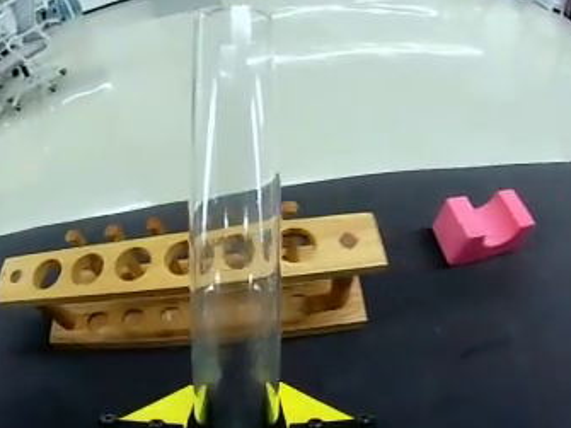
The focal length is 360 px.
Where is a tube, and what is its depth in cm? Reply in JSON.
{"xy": [237, 179], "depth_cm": 9.9}
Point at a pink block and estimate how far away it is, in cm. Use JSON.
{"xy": [471, 234], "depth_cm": 23.0}
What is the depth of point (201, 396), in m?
0.10
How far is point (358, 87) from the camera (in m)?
1.84
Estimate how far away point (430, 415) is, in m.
0.20
